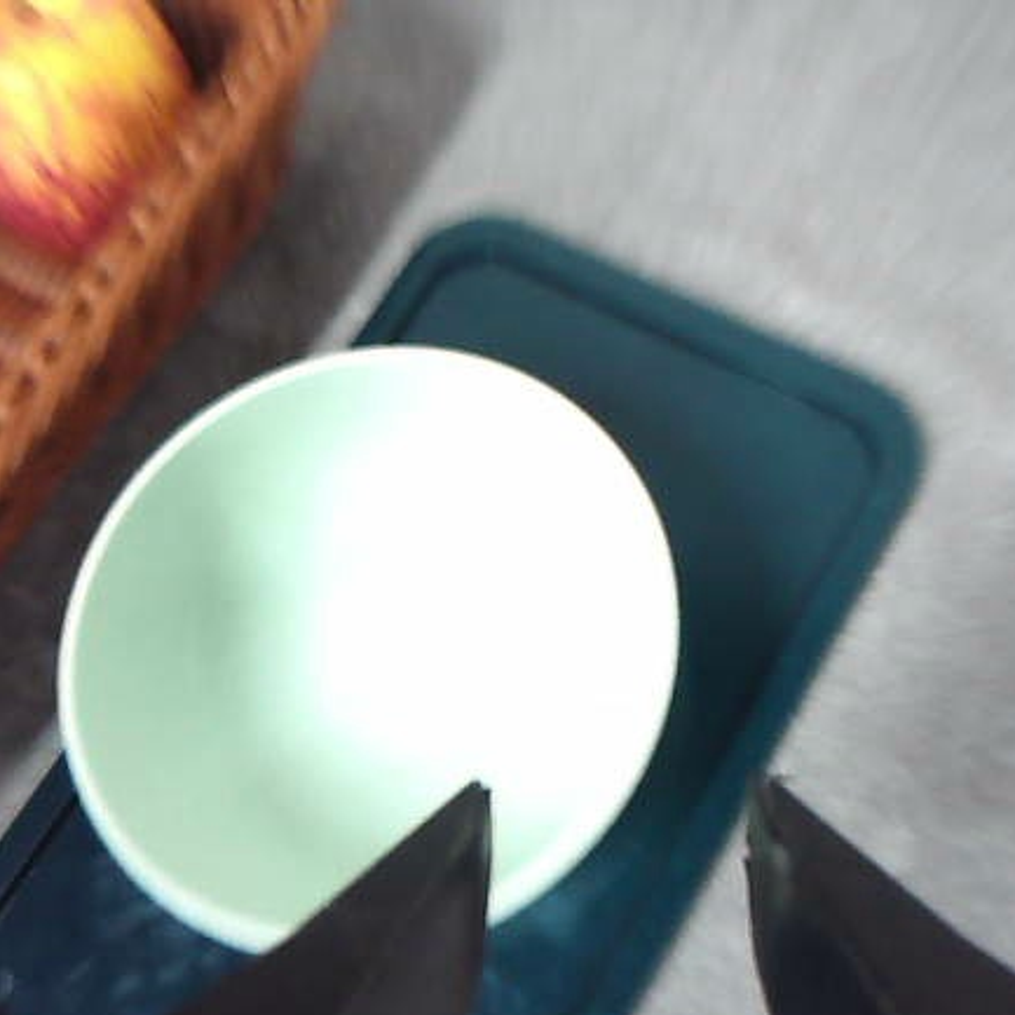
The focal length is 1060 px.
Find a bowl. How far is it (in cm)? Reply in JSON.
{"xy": [378, 587], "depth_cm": 28.3}
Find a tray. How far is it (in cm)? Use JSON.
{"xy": [774, 458], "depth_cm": 29.1}
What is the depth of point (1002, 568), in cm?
27.9
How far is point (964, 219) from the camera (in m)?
0.311
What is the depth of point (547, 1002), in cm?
25.6
